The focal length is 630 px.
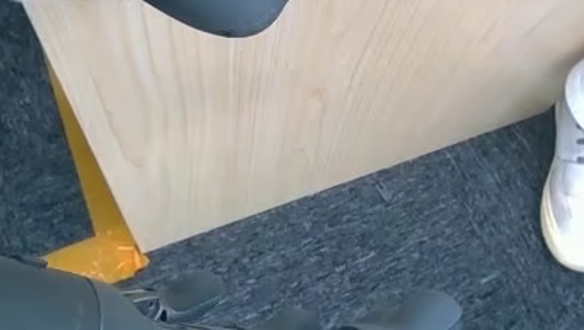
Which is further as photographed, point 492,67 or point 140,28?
point 492,67

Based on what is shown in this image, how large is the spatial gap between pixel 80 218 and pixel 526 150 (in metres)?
0.544

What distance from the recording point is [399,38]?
1.524ft

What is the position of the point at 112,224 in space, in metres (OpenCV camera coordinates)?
(-0.200, 0.066, 0.700)

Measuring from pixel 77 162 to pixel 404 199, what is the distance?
1.261 feet

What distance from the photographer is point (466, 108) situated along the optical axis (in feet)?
2.214

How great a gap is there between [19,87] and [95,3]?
1.644 ft

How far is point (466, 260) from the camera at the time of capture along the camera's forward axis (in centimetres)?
73.1

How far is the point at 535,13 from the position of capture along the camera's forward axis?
51.9 cm

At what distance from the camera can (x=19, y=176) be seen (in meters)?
0.713

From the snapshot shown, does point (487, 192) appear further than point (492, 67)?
Yes

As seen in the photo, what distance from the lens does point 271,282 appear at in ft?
2.299

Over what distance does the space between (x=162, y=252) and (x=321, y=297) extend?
0.602 ft

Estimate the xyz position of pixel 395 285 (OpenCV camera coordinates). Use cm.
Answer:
(11.7, 13.7, 71.4)

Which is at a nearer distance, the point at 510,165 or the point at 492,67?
the point at 492,67

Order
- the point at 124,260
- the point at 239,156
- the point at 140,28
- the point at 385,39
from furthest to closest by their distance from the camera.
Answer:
the point at 124,260 > the point at 239,156 > the point at 385,39 > the point at 140,28

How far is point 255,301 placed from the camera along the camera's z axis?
2.270 ft

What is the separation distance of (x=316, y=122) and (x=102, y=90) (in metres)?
0.220

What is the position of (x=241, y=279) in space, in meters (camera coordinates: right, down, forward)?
(-0.057, 0.127, 0.698)

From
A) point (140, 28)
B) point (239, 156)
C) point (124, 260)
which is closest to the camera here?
point (140, 28)

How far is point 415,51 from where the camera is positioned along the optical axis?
497 mm

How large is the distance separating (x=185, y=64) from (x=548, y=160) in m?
0.559

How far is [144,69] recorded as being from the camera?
14.74 inches
